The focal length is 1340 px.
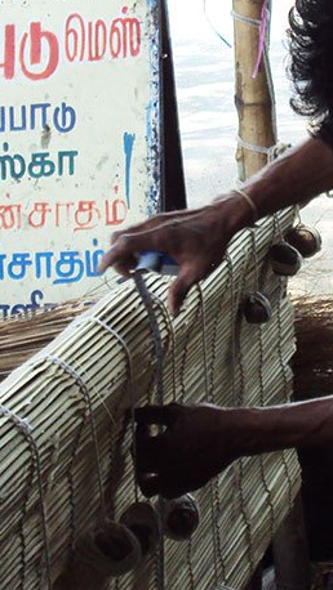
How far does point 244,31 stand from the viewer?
4.04 m

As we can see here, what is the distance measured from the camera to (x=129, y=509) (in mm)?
1916

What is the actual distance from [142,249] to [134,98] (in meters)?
1.63

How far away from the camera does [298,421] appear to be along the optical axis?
69.8 inches

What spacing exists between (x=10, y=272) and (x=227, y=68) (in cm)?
779

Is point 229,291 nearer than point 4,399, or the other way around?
point 4,399

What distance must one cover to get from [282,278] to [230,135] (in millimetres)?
5767

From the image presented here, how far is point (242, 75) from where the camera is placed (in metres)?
4.04

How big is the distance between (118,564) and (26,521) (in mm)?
234

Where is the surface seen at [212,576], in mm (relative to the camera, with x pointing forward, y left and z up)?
(2358, -81, -490)

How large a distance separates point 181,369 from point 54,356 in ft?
1.46

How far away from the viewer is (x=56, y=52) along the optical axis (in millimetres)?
3654

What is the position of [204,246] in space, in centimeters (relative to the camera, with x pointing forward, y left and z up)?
(207, -6, 7)

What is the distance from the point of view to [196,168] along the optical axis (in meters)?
7.79

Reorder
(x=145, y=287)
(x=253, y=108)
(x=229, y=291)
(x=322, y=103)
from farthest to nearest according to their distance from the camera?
(x=253, y=108)
(x=229, y=291)
(x=145, y=287)
(x=322, y=103)

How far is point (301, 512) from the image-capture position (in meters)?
3.09

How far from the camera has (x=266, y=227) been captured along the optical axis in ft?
8.71

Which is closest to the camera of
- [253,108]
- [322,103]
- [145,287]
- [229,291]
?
[322,103]

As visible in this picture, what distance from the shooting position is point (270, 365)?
279 cm

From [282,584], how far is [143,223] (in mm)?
1335

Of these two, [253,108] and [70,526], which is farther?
[253,108]

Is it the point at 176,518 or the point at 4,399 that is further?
the point at 176,518

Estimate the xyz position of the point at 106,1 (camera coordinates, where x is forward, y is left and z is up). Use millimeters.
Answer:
(3633, 163, 798)
